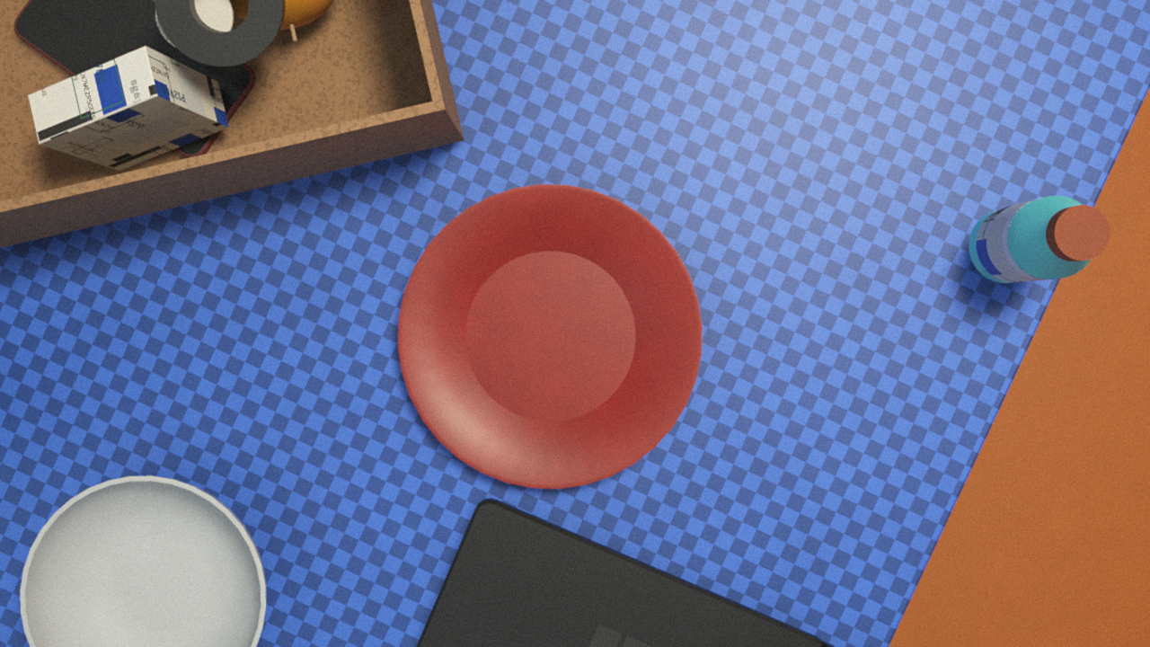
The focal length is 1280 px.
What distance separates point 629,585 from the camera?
0.800 metres

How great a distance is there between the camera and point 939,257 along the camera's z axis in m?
0.811

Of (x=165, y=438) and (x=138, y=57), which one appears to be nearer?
(x=138, y=57)

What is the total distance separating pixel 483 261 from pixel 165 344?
0.209 meters

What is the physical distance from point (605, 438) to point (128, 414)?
0.303m

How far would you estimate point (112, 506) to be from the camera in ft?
2.603

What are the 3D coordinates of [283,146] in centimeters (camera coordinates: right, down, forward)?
(-15.8, -9.5, 69.1)

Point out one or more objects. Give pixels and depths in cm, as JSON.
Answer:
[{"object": "bowl", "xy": [144, 571], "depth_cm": 80.8}, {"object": "bottle", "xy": [1038, 240], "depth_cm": 71.0}]

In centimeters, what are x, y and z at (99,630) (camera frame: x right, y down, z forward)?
(-29.8, 19.2, 80.2)

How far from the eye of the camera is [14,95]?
808 millimetres

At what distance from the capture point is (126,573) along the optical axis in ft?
2.649

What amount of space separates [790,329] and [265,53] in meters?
0.375

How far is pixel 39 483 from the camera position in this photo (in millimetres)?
811

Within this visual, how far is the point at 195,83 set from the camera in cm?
76.0

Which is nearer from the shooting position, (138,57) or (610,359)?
(138,57)

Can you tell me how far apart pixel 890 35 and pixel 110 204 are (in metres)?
0.488

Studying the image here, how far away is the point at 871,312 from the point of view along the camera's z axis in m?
0.811
